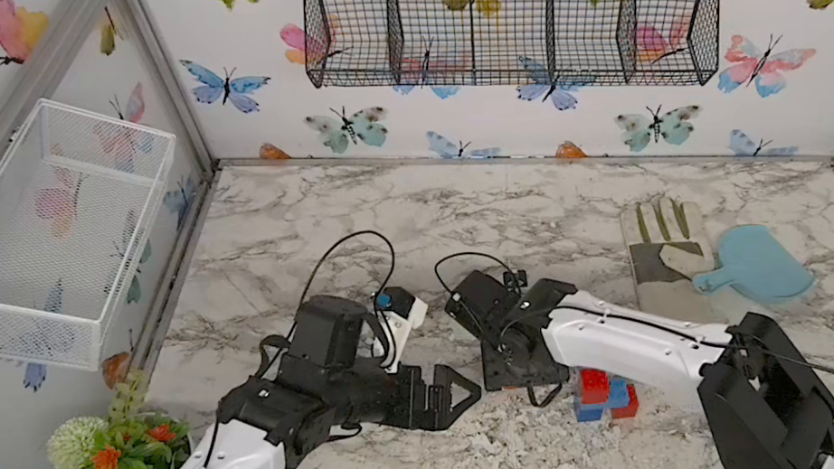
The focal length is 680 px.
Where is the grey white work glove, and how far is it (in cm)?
(679, 229), 112.3 cm
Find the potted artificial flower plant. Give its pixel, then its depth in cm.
(110, 465), 69.1 cm
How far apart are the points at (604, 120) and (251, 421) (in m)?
0.838
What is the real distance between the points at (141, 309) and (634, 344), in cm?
83.5
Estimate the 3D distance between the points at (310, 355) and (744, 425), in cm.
37.9
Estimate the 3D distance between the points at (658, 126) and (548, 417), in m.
0.569
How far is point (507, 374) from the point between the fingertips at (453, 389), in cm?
7.6
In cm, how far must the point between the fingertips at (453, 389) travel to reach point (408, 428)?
11.2
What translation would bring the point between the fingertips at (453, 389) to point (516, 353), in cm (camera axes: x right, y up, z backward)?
7.1, 6.2, 11.0
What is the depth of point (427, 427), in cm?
70.6
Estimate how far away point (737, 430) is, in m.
0.515
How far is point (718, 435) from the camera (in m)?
0.540
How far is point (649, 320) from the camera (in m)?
0.603
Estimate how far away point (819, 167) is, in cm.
122.8
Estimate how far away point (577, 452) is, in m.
0.897
